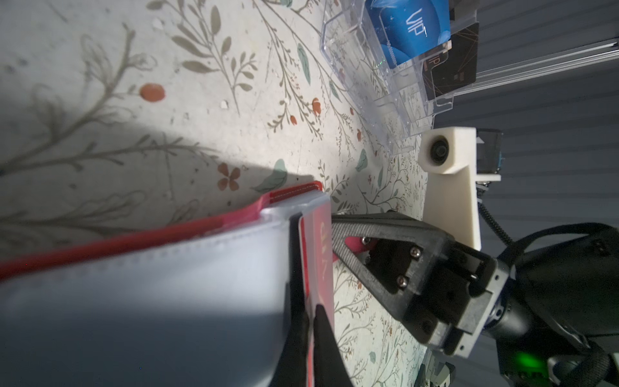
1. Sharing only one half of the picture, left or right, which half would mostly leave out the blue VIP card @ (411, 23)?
Left.
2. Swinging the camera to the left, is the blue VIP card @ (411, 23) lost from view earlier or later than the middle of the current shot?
Earlier.
